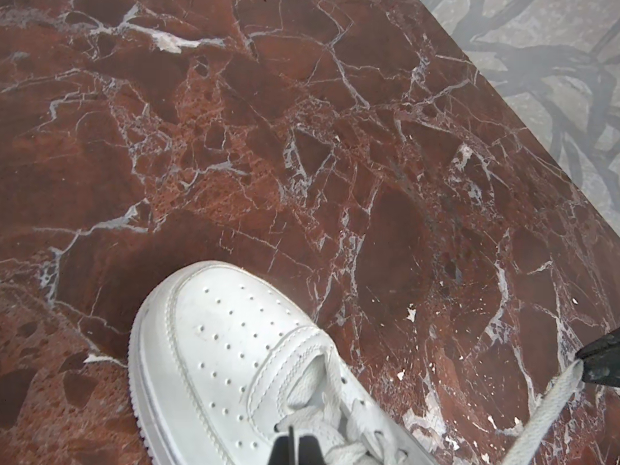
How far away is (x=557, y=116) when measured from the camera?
61.0 cm

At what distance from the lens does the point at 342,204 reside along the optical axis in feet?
1.080

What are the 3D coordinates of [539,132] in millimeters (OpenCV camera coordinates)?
(373, -152, 632)

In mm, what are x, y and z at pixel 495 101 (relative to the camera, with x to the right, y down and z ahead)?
(267, -177, 559)

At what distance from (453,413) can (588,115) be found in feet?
1.700

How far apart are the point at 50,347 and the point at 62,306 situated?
0.067 ft

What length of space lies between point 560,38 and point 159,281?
0.640 meters

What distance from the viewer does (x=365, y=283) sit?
30.4cm

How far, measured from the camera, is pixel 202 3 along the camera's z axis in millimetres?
356

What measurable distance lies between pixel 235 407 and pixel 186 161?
0.173 meters

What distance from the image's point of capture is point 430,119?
0.455 m

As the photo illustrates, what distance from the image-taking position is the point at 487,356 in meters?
0.331

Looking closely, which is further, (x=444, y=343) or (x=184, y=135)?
(x=444, y=343)

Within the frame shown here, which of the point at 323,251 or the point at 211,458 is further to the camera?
the point at 323,251

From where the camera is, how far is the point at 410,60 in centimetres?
49.5

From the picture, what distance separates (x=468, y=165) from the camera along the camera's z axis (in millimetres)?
449

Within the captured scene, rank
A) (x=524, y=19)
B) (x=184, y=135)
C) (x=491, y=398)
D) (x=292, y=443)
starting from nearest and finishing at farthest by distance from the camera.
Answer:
(x=292, y=443) → (x=184, y=135) → (x=491, y=398) → (x=524, y=19)

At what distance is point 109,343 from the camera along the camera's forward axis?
0.203m

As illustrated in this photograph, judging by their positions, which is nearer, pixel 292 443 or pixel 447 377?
pixel 292 443

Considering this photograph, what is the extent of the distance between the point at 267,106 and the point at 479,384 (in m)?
0.286

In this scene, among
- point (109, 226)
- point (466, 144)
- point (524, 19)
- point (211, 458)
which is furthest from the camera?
point (524, 19)

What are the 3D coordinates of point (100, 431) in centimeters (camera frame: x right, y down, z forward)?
(-10.6, 9.4, 18.4)

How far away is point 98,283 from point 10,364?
5.4 centimetres
